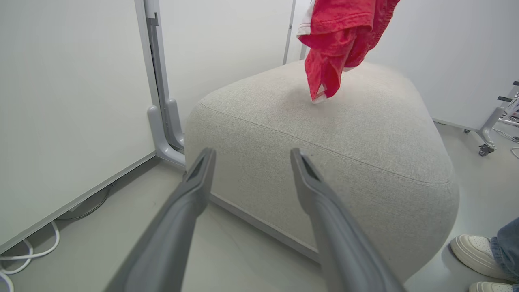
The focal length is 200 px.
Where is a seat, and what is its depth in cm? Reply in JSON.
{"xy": [324, 133], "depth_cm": 34.5}
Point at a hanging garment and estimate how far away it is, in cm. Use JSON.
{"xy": [340, 41], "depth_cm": 30.4}
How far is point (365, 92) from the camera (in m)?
0.50
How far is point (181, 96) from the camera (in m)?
0.72
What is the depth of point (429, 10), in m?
0.98
